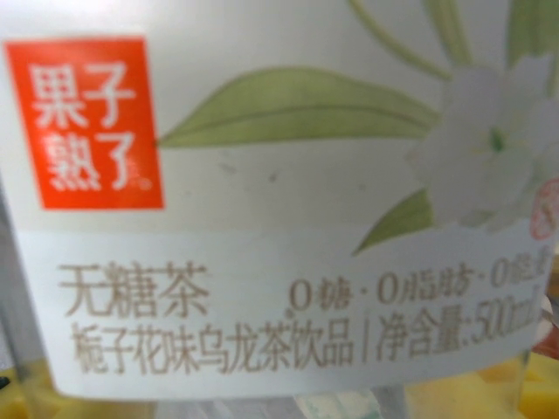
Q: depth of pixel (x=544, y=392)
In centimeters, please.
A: Close to 5.6 centimeters.
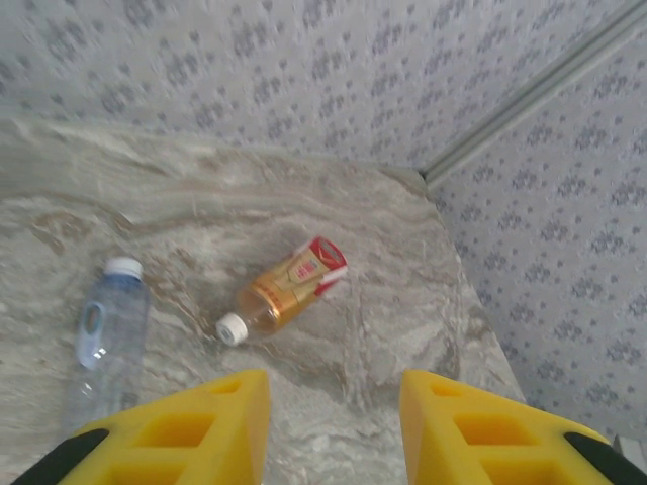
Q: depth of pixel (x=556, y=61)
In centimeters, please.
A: Close to 68.5 centimeters.
